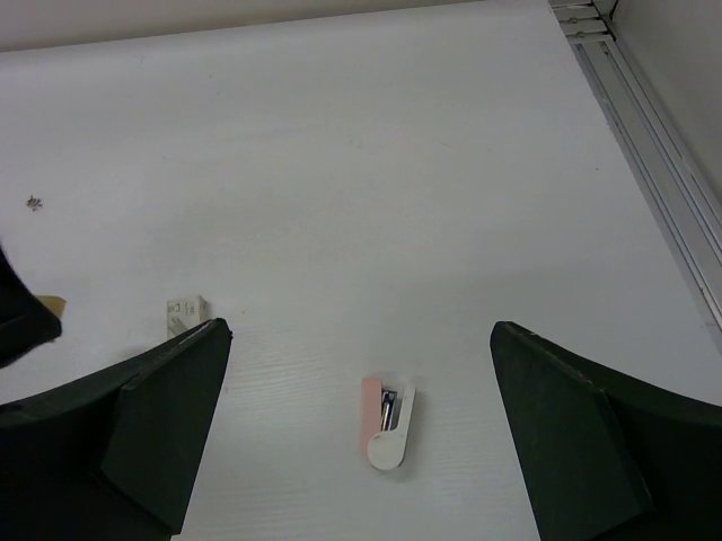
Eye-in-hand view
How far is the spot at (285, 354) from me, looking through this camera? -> Somewhere near 36.8 centimeters.
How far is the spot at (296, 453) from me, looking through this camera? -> Somewhere near 33.2 centimeters.
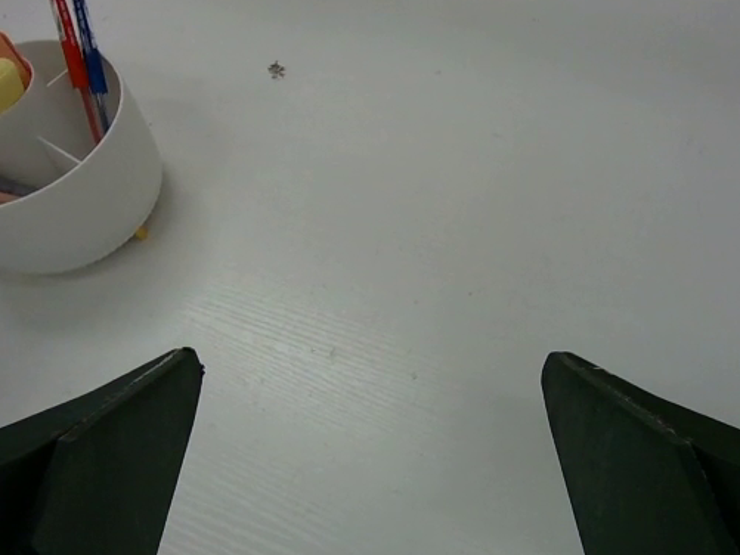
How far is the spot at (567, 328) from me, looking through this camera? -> Somewhere near 36.4 centimeters.
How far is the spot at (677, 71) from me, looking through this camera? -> Somewhere near 47.0 centimeters.
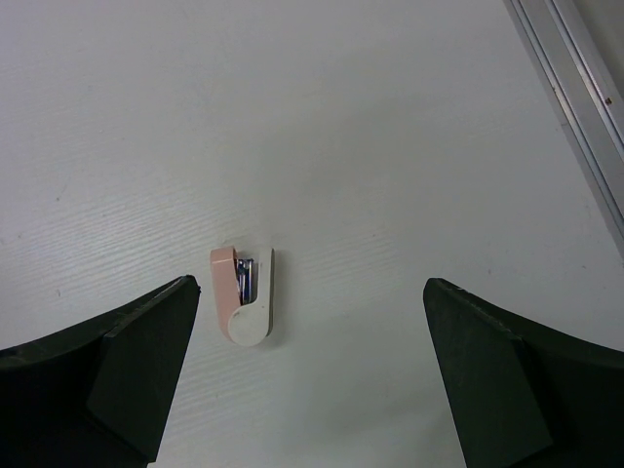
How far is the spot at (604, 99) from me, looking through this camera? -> Somewhere near 32.1 centimeters.
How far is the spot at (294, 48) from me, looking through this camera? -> Somewhere near 30.2 centimeters.
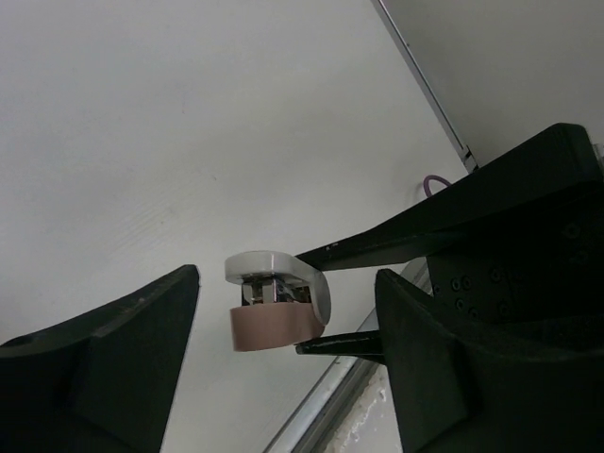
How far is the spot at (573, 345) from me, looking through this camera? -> Somewhere near 11.3 centimeters.
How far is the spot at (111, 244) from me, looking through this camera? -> Somewhere near 28.6 centimeters.
